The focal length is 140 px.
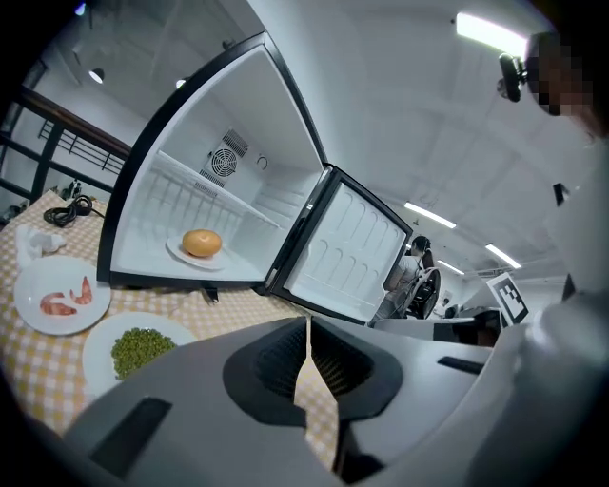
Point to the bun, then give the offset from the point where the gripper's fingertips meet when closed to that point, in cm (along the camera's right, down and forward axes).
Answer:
(200, 243), offset (-25.0, -5.8, 17.6)

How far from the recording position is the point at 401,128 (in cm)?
199.7

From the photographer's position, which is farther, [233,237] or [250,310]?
[233,237]

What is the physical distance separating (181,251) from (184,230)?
12.9 centimetres

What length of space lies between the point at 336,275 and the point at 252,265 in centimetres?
28.4

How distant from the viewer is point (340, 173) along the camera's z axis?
43.5 centimetres

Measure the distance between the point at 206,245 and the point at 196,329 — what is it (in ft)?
0.616

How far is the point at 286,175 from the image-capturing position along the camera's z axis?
1.632 feet

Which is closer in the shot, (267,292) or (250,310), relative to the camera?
(250,310)

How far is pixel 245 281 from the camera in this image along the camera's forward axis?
1.219 feet

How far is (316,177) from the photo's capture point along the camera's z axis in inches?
17.80

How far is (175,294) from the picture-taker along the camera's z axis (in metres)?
0.217

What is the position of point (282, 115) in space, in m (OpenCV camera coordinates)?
(-0.058, -0.315, 0.278)

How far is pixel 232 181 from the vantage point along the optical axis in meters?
0.424

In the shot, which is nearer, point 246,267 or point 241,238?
point 246,267

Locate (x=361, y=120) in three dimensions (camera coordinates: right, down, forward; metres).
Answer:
(0.960, -2.183, 1.955)

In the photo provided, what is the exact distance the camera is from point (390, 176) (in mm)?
3091

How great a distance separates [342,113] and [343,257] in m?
2.292
